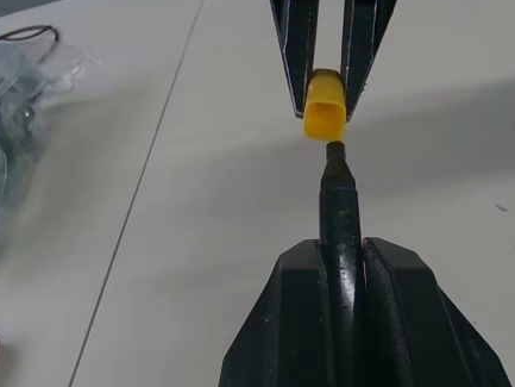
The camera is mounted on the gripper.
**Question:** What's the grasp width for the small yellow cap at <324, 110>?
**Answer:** 0.4 inches

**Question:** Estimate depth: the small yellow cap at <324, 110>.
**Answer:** 4.8 inches

